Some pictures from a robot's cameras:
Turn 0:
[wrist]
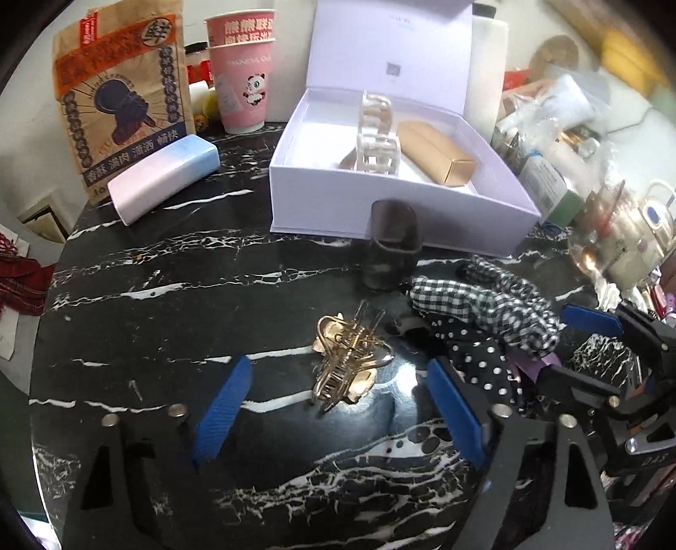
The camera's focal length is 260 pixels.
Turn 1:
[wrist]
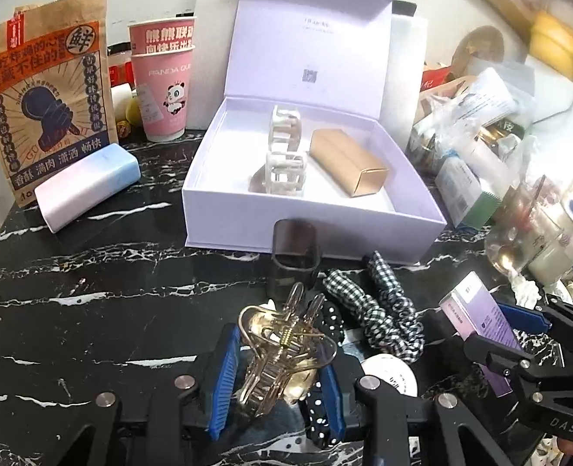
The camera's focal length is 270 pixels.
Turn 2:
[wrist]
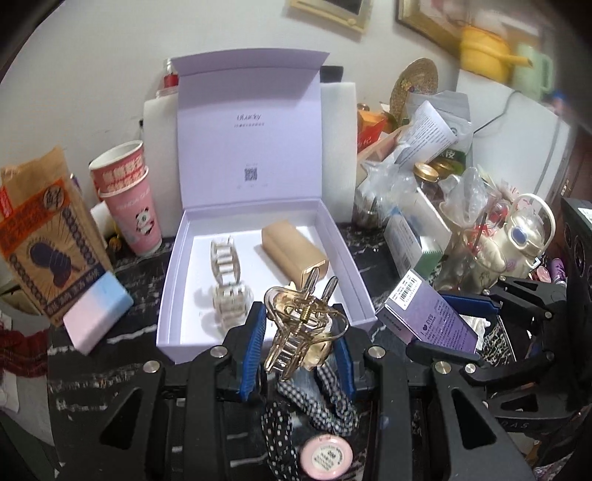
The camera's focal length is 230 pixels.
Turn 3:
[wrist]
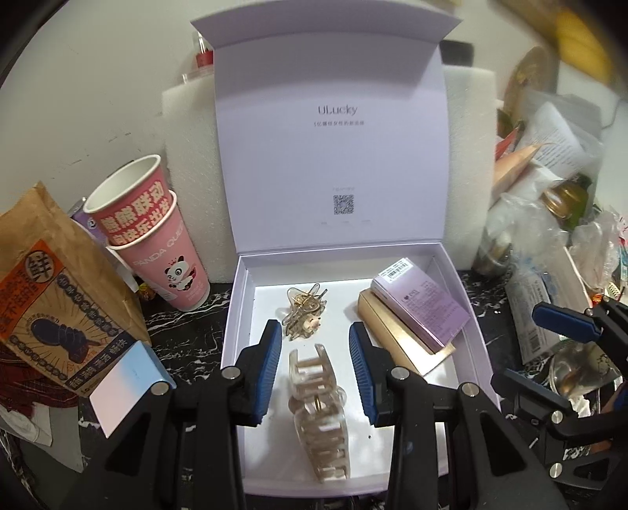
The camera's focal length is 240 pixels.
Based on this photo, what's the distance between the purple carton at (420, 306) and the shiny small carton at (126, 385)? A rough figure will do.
12 in
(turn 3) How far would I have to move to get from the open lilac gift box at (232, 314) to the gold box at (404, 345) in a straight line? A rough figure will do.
6 in
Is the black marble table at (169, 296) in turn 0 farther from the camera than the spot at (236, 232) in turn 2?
No
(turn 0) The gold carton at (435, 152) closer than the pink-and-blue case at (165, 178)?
No
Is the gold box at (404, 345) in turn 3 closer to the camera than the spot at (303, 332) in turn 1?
No
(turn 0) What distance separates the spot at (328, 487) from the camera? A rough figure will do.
4 in
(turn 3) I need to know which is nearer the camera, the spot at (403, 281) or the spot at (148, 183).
The spot at (148, 183)
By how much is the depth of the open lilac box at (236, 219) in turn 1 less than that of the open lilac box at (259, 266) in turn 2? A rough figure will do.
5 in
